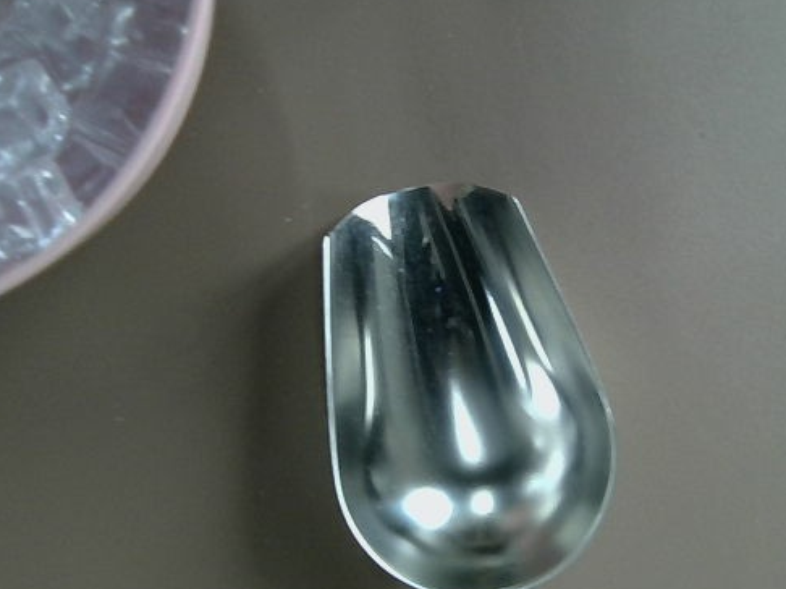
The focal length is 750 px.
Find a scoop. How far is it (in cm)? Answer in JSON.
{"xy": [494, 516], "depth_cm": 28.5}
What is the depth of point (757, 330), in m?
0.309
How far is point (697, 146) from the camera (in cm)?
29.4
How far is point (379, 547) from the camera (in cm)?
28.3
